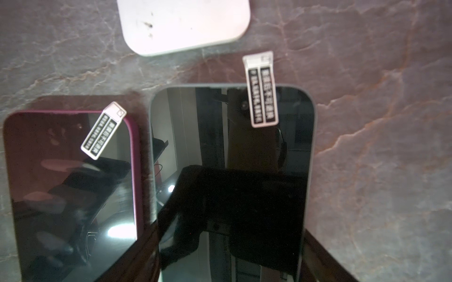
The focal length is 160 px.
<question>If you removed whichever of the white sticker seen at (262,92) or the smaller sticker seen at (103,130) is further left in the image, which would remain?</question>
<answer>the white sticker</answer>
<question>From the camera's view, does the smaller sticker seen at (103,130) add to the count of things on the gripper's left side?</question>
<answer>yes</answer>
<question>Nudging the maroon-cased phone sideways with fingers on its right side in the camera's view: away from the gripper or toward the gripper?</question>
<answer>away from the gripper</answer>
<question>From the viewpoint of someone looking back toward the camera, is the white sticker seen at (262,92) right of the maroon-cased phone?</question>
<answer>no</answer>
